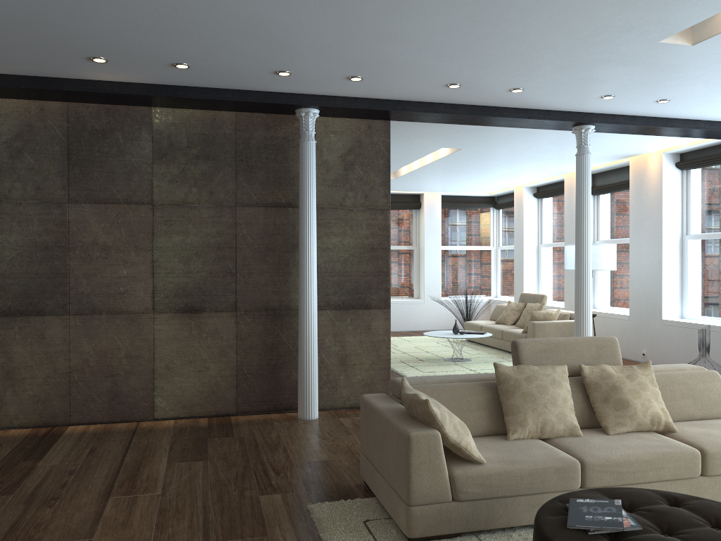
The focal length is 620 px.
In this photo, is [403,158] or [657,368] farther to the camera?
[403,158]

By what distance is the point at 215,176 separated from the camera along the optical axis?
5.90m

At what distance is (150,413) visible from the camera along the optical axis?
5775 millimetres

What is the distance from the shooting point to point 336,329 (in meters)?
6.20

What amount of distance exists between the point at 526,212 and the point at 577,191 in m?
6.01

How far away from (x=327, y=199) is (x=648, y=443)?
143 inches

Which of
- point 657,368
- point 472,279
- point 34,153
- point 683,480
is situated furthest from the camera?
point 472,279

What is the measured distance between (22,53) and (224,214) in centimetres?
209

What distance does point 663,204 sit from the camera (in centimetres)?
872

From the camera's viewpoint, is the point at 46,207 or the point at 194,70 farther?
the point at 46,207

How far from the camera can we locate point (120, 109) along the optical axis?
18.7 feet

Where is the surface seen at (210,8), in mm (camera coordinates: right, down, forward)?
(-911, -1585, 3784)

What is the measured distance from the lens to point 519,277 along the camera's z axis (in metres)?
12.7

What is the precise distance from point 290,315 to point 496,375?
8.69 ft

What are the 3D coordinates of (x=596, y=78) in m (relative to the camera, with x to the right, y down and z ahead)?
(1.97, -1.60, 5.22)

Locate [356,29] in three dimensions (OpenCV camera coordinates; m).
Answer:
(-0.03, -1.59, 4.12)

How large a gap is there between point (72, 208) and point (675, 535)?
519 cm

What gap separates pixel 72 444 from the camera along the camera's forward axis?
5.04 meters

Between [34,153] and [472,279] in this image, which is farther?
[472,279]

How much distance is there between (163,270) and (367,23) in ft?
9.93

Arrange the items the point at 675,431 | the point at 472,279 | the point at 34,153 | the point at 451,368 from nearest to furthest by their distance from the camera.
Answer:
the point at 675,431 → the point at 34,153 → the point at 451,368 → the point at 472,279

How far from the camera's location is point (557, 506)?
2.81 m

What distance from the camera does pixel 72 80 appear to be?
17.0ft
